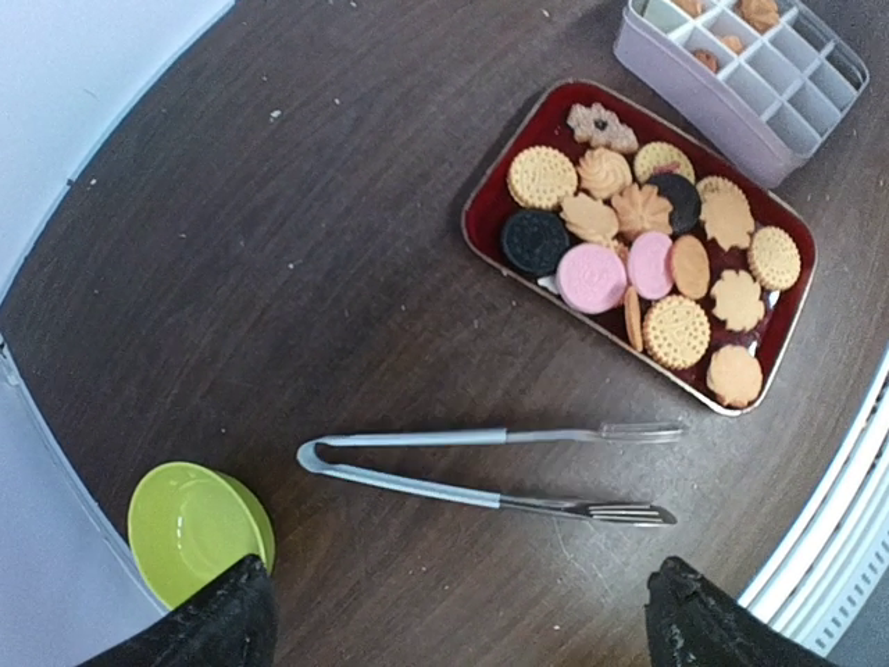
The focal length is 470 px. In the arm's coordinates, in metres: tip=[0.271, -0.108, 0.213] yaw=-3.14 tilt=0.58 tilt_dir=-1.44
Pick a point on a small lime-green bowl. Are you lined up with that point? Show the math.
Small lime-green bowl: pixel (196, 520)
Where the gripper would land: (488, 478)
Gap right in the picture ≈ -0.209 m
Gap up in the picture ≈ -0.043 m
Picture right, in the arm's axes = (cos(yaw), sin(yaw)) = (cos(-3.14), sin(-3.14)) = (-1.000, -0.002)
Picture up, in the arm's axes = (-sin(yaw), cos(yaw)) = (0.002, -1.000)
Move = gap right · picture right + gap up · picture up = -0.209 · (-1.000, -0.002) + (-0.043) · (0.002, -1.000) = (0.209, 0.043) m
Goal = tip + move = (0.271, -0.108) + (0.209, 0.043) = (0.480, -0.065) m
Distance to move = √(0.209² + 0.043²) = 0.213 m
Lined up (within 0.02 m)? 0.213 ≥ 0.02, so no
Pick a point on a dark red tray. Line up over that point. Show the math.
Dark red tray: pixel (545, 128)
Where the gripper would land: (488, 478)
Gap right in the picture ≈ 0.044 m
Gap up in the picture ≈ 0.246 m
Picture right, in the arm's axes = (cos(yaw), sin(yaw)) = (cos(-3.14), sin(-3.14)) = (-1.000, -0.002)
Picture up, in the arm's axes = (-sin(yaw), cos(yaw)) = (0.002, -1.000)
Move = gap right · picture right + gap up · picture up = 0.044 · (-1.000, -0.002) + 0.246 · (0.002, -1.000) = (-0.044, -0.246) m
Goal = tip + move = (0.271, -0.108) + (-0.044, -0.246) = (0.227, -0.354) m
Distance to move = √((-0.044)² + (-0.246)²) = 0.250 m
Lined up before the move (within 0.02 m)? 0.250 ≥ 0.02, so no
